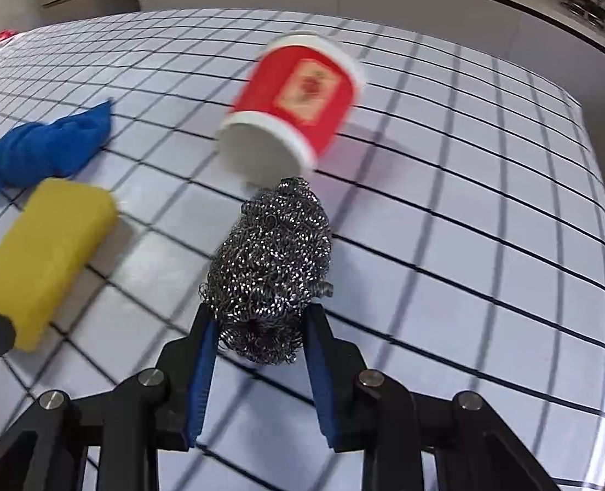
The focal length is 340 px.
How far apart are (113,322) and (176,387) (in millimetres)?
93

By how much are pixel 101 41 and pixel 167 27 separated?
0.118 metres

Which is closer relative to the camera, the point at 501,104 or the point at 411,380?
the point at 411,380

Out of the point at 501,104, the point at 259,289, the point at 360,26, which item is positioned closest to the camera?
the point at 259,289

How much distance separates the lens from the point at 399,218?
176mm

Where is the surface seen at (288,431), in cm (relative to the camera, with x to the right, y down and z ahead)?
(-0.4, 7.3, 11.9)

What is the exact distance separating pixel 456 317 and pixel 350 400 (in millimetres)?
93

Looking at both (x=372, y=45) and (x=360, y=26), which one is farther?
(x=360, y=26)

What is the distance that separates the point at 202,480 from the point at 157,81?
1.036 ft

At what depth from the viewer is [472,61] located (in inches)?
11.39

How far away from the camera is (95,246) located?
159 millimetres

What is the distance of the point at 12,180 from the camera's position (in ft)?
0.592

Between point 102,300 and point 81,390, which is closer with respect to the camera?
point 81,390

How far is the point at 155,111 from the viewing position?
0.786 ft

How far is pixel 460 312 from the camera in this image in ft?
0.478

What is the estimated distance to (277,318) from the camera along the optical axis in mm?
102

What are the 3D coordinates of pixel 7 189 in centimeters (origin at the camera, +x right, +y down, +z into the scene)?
(-24.3, -4.4, 19.7)

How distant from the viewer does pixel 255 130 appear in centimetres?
14.9

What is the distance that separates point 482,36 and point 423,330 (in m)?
1.434

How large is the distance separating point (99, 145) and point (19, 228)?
3.82 inches

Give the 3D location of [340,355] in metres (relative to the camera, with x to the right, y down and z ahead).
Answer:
(0.011, 0.030, 0.087)

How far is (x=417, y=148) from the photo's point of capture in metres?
0.208

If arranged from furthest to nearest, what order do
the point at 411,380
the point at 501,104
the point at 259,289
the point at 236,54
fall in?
1. the point at 236,54
2. the point at 501,104
3. the point at 411,380
4. the point at 259,289
